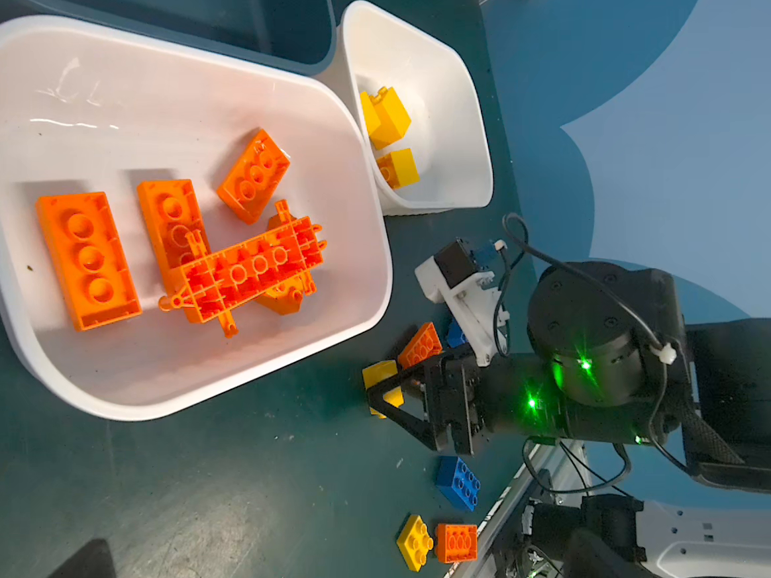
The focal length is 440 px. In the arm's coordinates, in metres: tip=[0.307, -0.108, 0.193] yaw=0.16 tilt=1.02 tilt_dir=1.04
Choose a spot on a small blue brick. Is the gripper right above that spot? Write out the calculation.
Small blue brick: at (456, 482)
Going straight down, the gripper lands at: (57, 483)
Error right in the picture ≈ 0.358 m
Error up in the picture ≈ -0.030 m
Picture right, in the arm's axes = (cos(yaw), sin(yaw)) = (cos(0.16), sin(0.16)) = (0.987, 0.159)
Picture up, in the arm's axes = (-sin(yaw), cos(yaw)) = (-0.159, 0.987)
Move = error right × picture right + error up × picture up = 0.358 × (0.987, 0.159) + (-0.030) × (-0.159, 0.987) = (0.358, 0.027) m
New position = tip + move = (0.307, -0.108) + (0.358, 0.027) = (0.665, -0.081) m
Distance to move = √(0.358² + 0.027²) = 0.359 m
Lined up (within 0.02 m)? 0.359 ≥ 0.02, so no
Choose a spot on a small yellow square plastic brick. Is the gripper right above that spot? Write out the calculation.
Small yellow square plastic brick: at (412, 543)
Going straight down, the gripper lands at: (57, 483)
Error right in the picture ≈ 0.288 m
Error up in the picture ≈ -0.073 m
Picture right, in the arm's axes = (cos(yaw), sin(yaw)) = (cos(0.16), sin(0.16)) = (0.987, 0.159)
Picture up, in the arm's axes = (-sin(yaw), cos(yaw)) = (-0.159, 0.987)
Move = error right × picture right + error up × picture up = 0.288 × (0.987, 0.159) + (-0.073) × (-0.159, 0.987) = (0.296, -0.026) m
New position = tip + move = (0.307, -0.108) + (0.296, -0.026) = (0.603, -0.134) m
Distance to move = √(0.296² + (-0.026)²) = 0.297 m
Lined up (within 0.02 m)? 0.297 ≥ 0.02, so no
